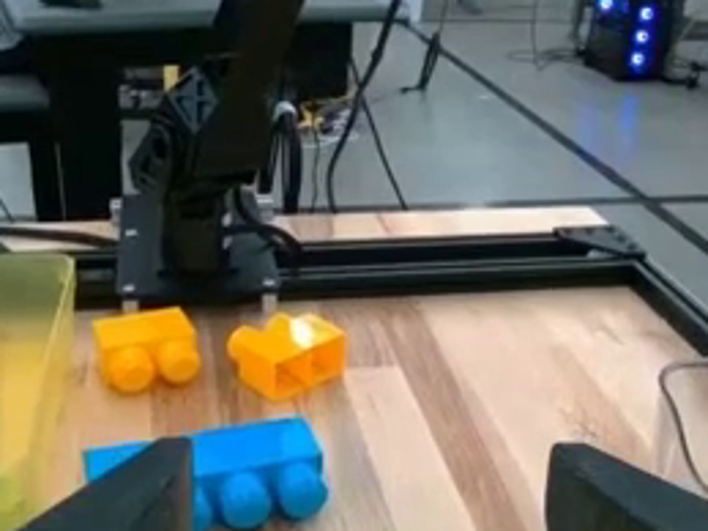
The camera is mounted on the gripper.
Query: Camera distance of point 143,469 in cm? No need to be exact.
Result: The depth is 9 cm.
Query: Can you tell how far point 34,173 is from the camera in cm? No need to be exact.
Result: Maybe 107 cm.
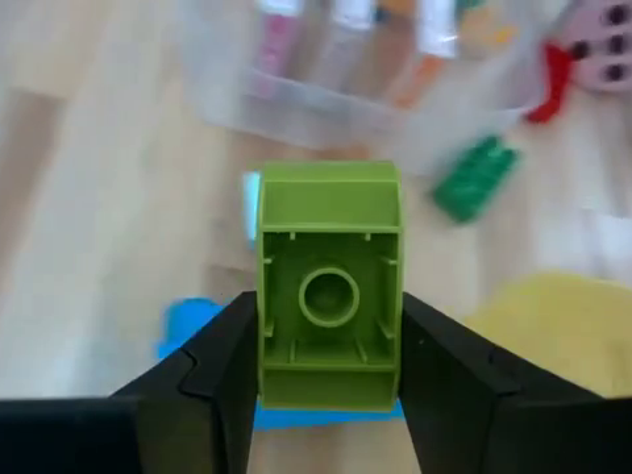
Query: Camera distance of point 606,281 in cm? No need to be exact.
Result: The depth is 31 cm.
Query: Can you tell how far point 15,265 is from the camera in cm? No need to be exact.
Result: Maybe 20 cm.
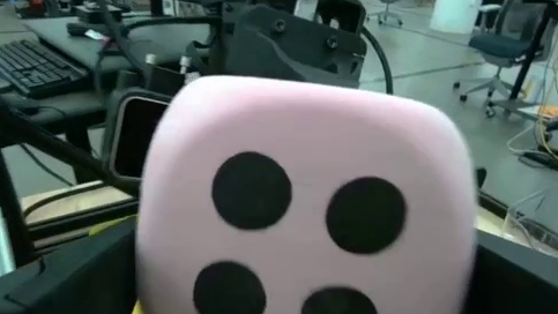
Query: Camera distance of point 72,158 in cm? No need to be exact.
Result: The depth is 45 cm.
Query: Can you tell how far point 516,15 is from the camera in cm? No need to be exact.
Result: Maybe 335 cm.
